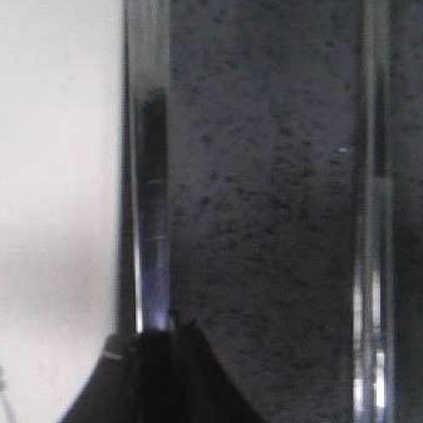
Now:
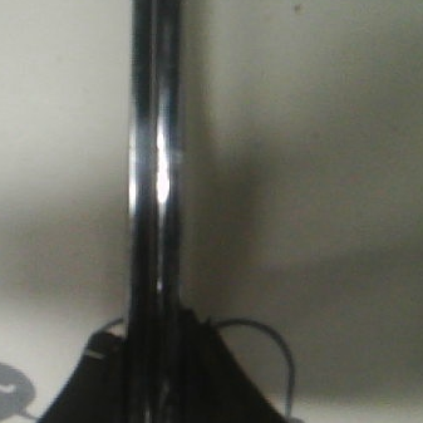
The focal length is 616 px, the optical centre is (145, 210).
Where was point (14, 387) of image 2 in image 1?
out of view
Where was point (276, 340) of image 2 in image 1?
out of view
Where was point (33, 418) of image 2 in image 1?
out of view
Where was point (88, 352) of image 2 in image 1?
on the gripper
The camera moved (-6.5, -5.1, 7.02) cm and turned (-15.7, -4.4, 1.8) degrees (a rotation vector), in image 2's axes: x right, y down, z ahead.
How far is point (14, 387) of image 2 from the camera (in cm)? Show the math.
Same point in image 1: out of view, so can't triangulate
Depth: about 14.0 cm
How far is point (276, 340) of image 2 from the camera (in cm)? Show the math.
Same point in image 1: out of view, so can't triangulate
Depth: about 13.1 cm
